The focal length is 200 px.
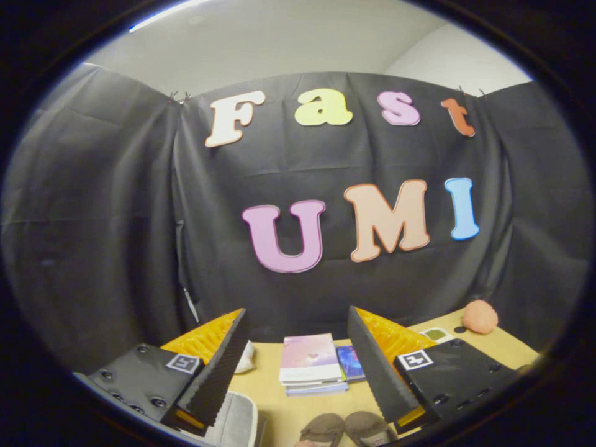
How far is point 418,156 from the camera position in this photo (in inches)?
29.55

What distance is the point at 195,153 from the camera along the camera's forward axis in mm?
796

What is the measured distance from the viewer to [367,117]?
2.477ft

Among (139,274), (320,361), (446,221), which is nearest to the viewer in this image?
(320,361)

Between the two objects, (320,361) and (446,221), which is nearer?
(320,361)

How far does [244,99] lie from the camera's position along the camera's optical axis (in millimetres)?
779

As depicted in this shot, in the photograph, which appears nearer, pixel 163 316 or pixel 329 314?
pixel 163 316

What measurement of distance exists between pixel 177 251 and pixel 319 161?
740mm

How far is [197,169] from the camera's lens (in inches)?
31.46

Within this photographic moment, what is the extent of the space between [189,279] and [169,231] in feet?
0.840

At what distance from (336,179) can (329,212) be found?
5.97 inches

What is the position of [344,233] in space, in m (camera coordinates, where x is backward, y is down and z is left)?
(-0.783, 0.043, -0.184)

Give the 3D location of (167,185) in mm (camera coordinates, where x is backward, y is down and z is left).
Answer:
(-749, -195, 570)

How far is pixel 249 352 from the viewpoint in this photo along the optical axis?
535mm

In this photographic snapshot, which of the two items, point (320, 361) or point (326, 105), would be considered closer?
point (320, 361)

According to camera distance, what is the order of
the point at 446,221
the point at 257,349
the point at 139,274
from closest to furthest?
the point at 139,274, the point at 257,349, the point at 446,221

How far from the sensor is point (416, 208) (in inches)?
29.54

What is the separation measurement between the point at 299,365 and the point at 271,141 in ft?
3.006

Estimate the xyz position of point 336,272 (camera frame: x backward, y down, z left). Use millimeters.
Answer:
(-799, 228, -158)

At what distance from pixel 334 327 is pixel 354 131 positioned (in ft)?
3.262

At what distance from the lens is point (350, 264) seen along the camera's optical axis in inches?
31.18

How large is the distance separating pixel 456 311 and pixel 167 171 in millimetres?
1509

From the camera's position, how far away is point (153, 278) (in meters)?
0.611
